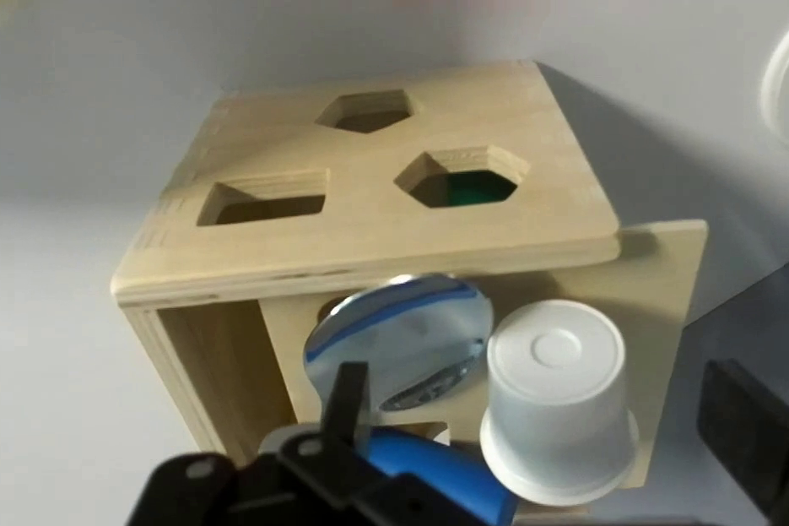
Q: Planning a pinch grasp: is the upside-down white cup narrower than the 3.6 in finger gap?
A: yes
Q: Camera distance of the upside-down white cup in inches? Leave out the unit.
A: 6.6
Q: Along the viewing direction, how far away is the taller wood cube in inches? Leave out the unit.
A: 7.1
